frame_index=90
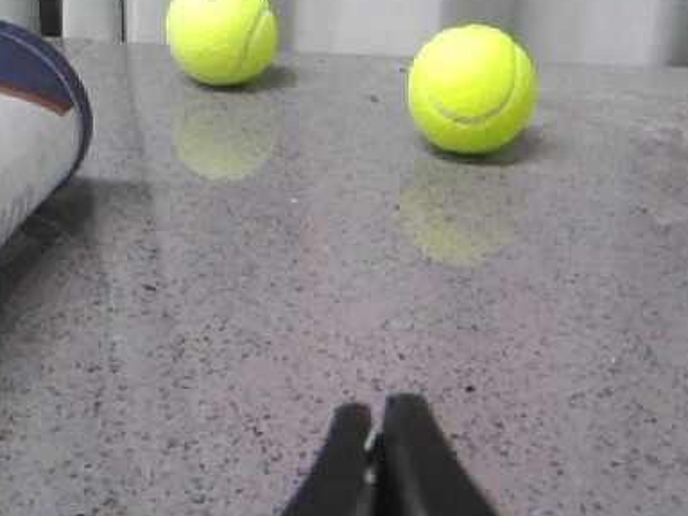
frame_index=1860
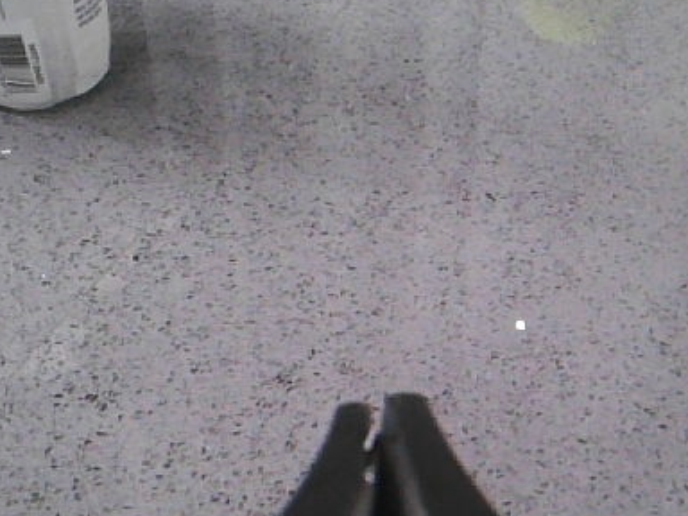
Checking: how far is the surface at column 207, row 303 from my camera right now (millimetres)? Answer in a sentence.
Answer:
I'd say 331 mm.
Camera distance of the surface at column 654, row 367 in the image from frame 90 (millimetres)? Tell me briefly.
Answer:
Looks like 289 mm.
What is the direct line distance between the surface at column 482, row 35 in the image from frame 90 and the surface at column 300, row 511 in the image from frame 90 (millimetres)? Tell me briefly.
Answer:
Best guess: 385 mm.
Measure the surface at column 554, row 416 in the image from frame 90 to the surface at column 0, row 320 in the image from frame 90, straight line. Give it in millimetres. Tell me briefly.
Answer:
Looks like 185 mm.
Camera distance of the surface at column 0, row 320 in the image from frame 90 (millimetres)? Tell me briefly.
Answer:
Approximately 305 mm.
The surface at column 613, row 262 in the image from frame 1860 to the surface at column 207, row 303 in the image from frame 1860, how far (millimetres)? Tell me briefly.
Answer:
About 165 mm apart.
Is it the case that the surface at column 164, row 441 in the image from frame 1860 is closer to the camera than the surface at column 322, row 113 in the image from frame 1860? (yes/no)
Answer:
yes
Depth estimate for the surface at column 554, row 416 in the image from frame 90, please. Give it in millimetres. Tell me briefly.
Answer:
Estimated at 264 mm.
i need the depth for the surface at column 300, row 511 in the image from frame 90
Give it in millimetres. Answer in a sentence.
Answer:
It's roughly 86 mm from the lens.
